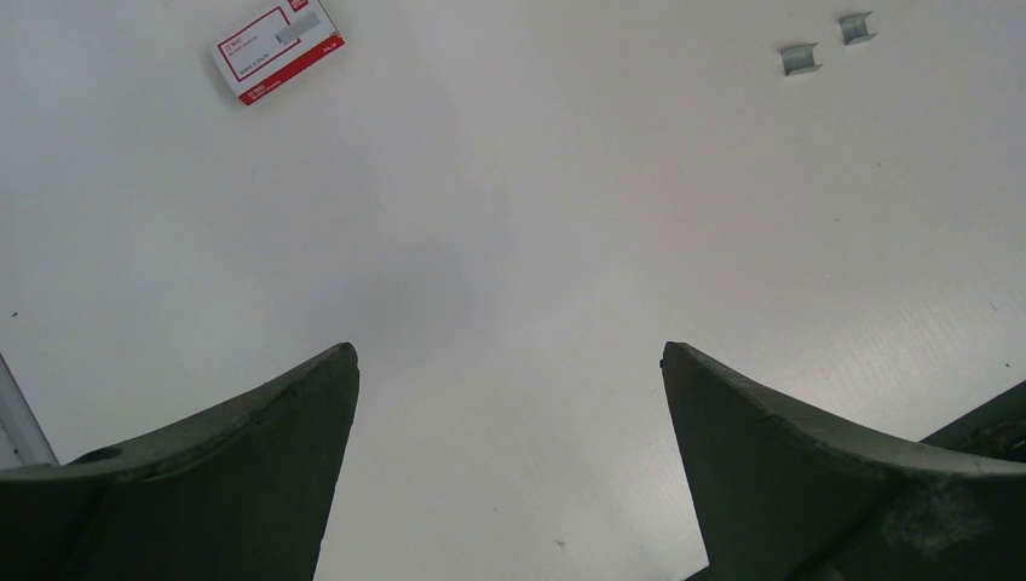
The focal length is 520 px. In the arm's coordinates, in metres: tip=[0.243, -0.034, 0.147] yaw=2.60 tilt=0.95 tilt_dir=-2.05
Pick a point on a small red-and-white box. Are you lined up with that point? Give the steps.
Small red-and-white box: pixel (289, 36)
Going straight down, the gripper lands at: (535, 341)
Error right in the picture ≈ -0.136 m
Error up in the picture ≈ 0.172 m
Picture right, in the arm's axes = (cos(yaw), sin(yaw)) = (cos(2.60), sin(2.60)) = (-0.857, 0.516)
Picture up, in the arm's axes = (-sin(yaw), cos(yaw)) = (-0.516, -0.857)
Move = error right * picture right + error up * picture up = -0.136 * (-0.857, 0.516) + 0.172 * (-0.516, -0.857) = (0.028, -0.218) m
New position = tip + move = (0.243, -0.034) + (0.028, -0.218) = (0.271, -0.252) m
Length of the move = sqrt(0.028^2 + (-0.218)^2) = 0.220 m
Lined up (within 0.02 m)? 0.220 >= 0.02, so no
